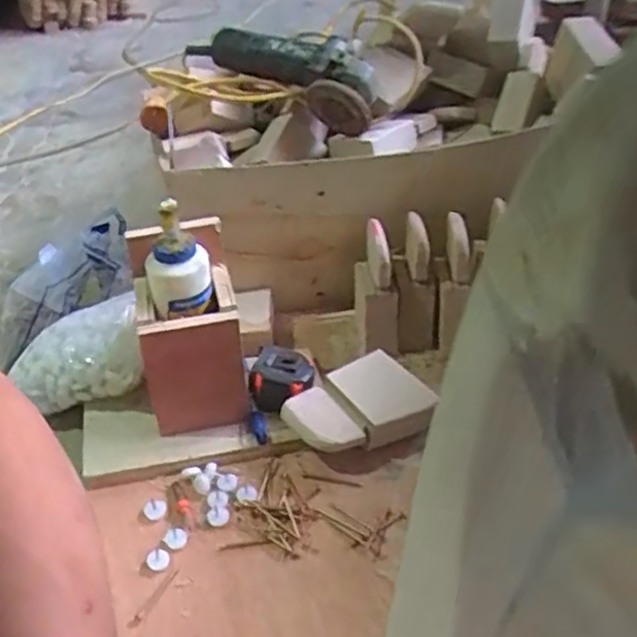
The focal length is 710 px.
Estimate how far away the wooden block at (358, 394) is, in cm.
71.2
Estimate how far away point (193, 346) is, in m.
0.674
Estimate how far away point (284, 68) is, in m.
0.952
